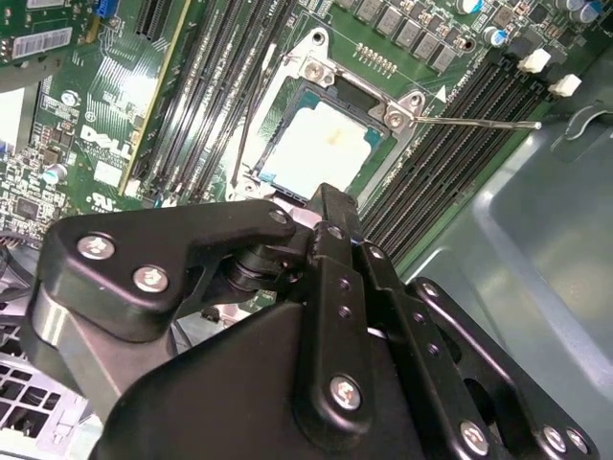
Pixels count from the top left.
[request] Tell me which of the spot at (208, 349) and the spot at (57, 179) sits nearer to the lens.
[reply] Looks like the spot at (208, 349).
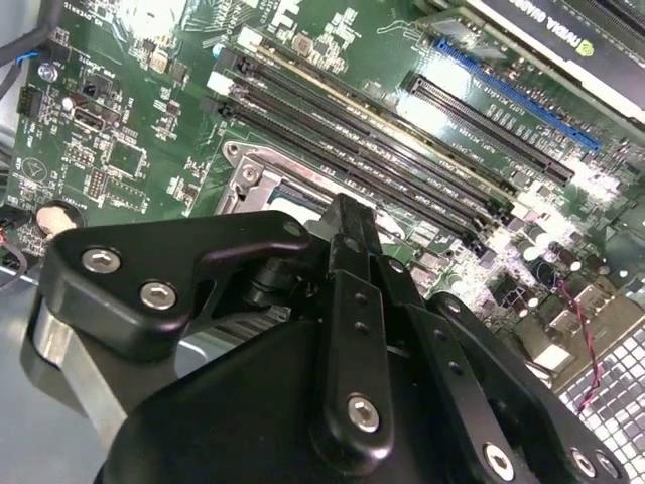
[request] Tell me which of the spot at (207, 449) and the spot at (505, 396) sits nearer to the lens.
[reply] Looks like the spot at (207, 449).
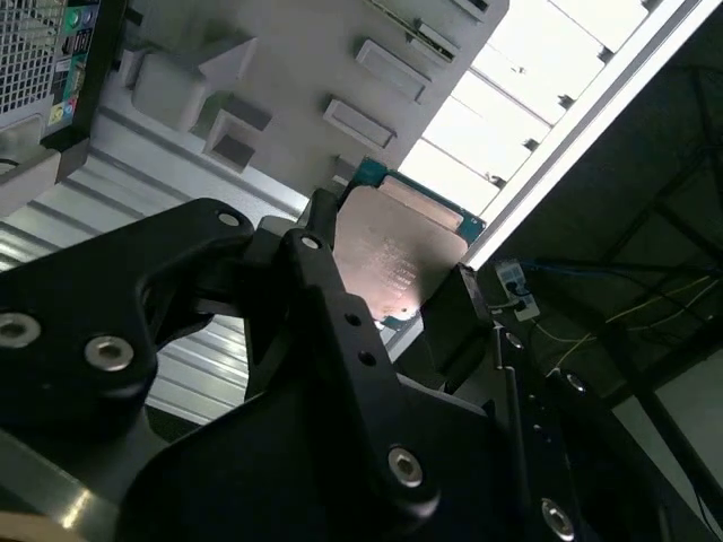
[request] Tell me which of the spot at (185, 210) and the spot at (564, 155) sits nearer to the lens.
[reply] Looks like the spot at (185, 210).
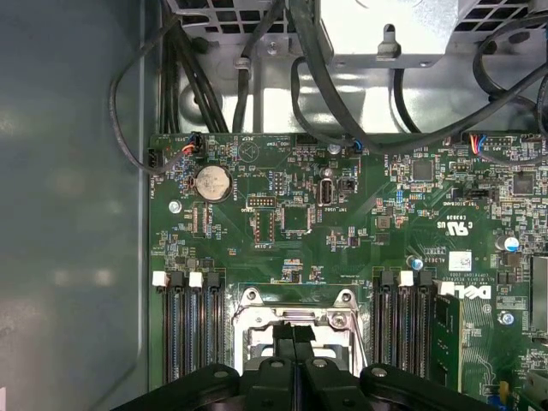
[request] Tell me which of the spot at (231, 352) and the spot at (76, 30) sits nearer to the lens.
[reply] Looks like the spot at (76, 30).
